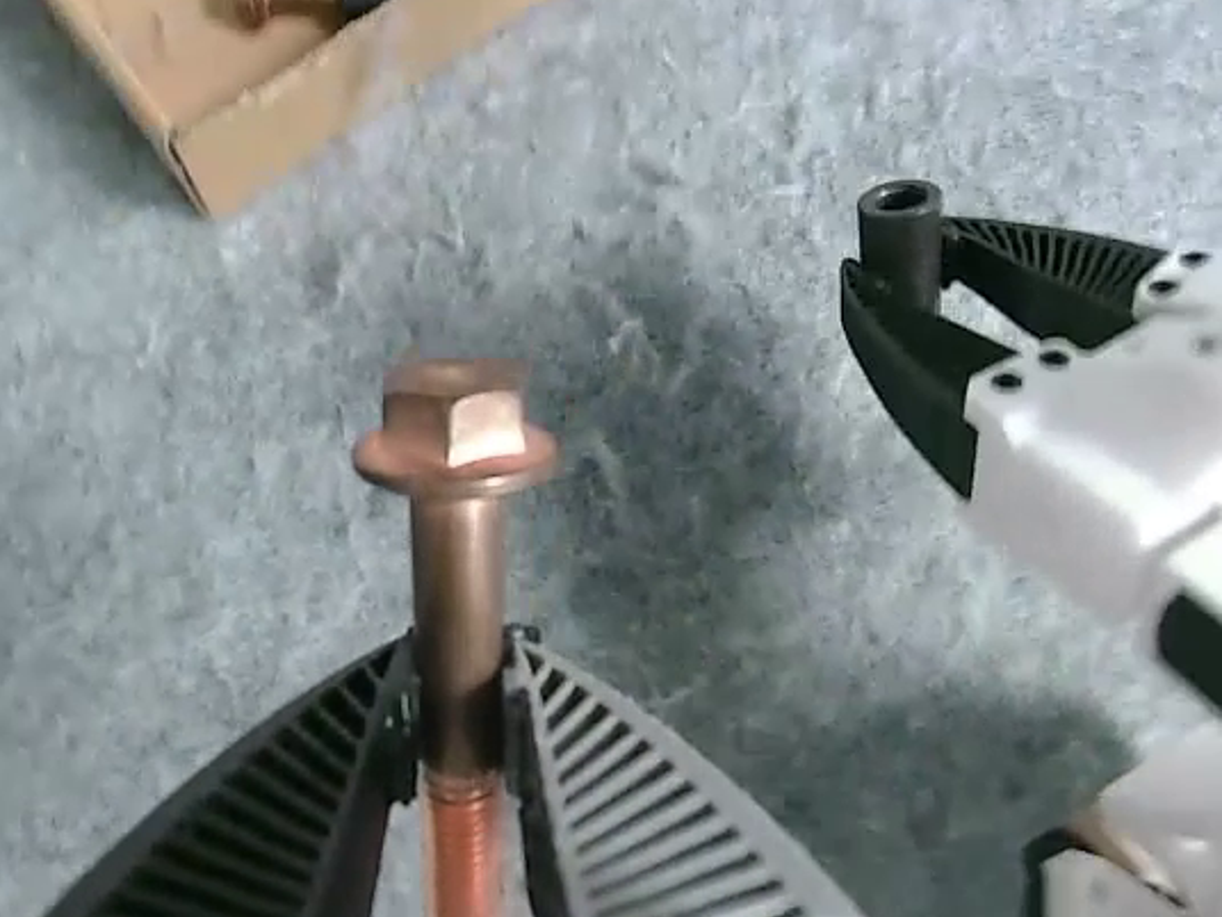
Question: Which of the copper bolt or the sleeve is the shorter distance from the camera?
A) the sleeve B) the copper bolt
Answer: B

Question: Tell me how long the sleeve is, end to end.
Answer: 2.7 centimeters

